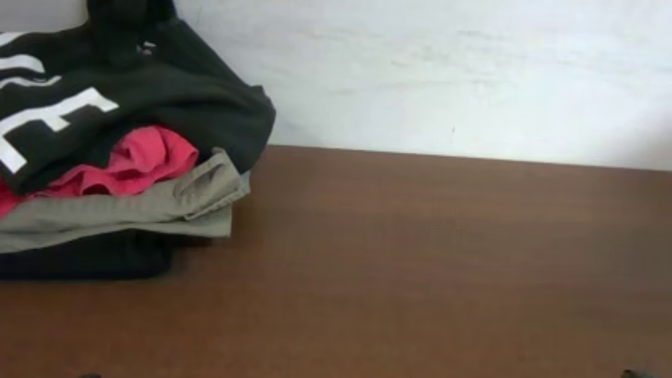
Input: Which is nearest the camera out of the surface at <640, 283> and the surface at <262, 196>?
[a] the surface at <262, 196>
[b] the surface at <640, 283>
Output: b
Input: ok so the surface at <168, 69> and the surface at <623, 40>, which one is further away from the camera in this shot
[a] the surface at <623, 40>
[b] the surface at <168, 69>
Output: a
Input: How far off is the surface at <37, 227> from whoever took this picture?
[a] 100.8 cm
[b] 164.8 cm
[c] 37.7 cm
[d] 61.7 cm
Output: c
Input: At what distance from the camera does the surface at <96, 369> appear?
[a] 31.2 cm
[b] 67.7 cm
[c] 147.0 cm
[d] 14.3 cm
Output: a
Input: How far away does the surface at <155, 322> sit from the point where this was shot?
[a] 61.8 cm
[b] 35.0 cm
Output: b
